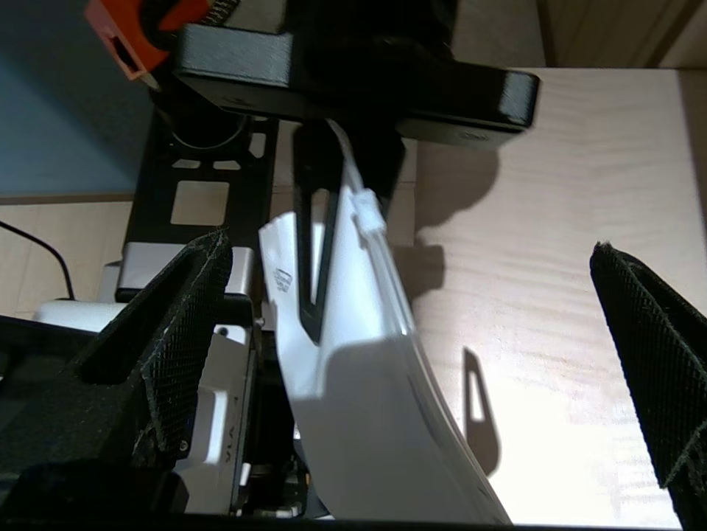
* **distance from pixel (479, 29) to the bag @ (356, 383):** 61.6 inches
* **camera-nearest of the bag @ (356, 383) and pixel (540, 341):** The bag @ (356, 383)
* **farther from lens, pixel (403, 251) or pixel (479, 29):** Pixel (479, 29)
